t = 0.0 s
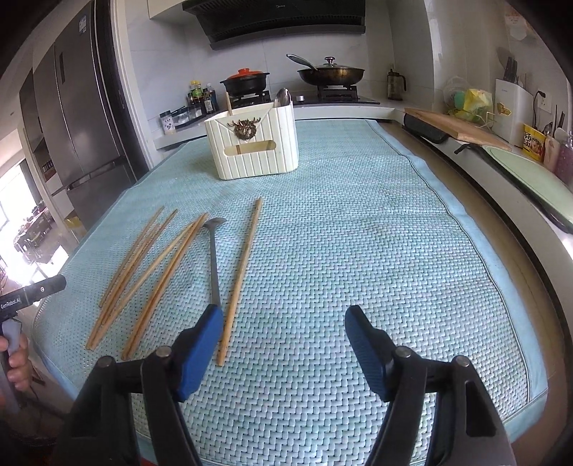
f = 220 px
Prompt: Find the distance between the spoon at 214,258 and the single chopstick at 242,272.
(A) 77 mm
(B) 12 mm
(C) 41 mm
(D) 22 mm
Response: C

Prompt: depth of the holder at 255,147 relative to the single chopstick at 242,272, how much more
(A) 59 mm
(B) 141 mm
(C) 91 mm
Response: B

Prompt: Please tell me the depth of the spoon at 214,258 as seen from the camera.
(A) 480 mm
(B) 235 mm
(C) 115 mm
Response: B

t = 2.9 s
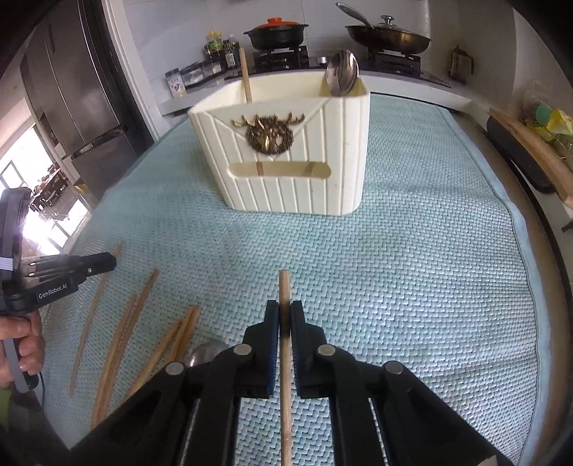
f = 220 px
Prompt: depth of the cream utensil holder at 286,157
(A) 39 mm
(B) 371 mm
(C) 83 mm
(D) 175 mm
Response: D

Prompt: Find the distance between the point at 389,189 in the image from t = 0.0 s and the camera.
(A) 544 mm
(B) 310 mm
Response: B

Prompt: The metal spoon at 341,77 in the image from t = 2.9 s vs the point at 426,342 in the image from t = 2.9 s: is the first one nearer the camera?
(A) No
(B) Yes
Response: A

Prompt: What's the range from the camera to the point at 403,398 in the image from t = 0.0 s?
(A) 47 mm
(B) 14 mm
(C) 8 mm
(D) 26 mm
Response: A

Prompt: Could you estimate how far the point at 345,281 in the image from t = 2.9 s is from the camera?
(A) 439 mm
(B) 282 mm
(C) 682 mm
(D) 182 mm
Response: D

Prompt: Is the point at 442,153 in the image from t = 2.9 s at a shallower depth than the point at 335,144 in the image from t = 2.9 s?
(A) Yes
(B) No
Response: B

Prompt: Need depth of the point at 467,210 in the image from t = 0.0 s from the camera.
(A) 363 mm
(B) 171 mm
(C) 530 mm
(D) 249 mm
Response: D

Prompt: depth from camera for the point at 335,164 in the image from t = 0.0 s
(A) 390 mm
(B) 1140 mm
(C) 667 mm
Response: A

